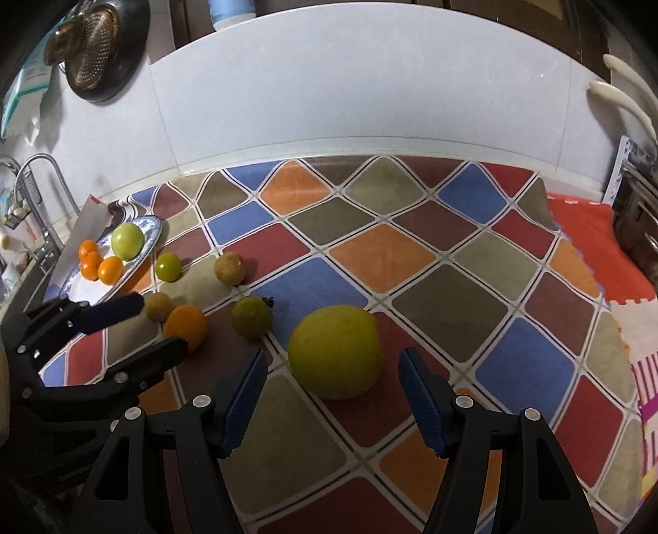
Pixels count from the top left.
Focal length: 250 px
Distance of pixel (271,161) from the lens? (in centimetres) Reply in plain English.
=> The distance from the camera to pixel (271,161) is 28.3 cm.
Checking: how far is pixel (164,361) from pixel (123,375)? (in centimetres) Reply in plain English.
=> Measured point to point, pixel (164,361) and pixel (123,375) are 2.8 cm apart.
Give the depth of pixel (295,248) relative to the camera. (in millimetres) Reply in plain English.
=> The camera sees pixel (295,248) at a depth of 226 mm.
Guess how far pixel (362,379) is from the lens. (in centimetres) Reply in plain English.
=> The distance from the camera to pixel (362,379) is 10.6 cm.
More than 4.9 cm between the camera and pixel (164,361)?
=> Yes.
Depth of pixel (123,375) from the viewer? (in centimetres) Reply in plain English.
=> Pixel (123,375) appears at a camera distance of 8.2 cm.
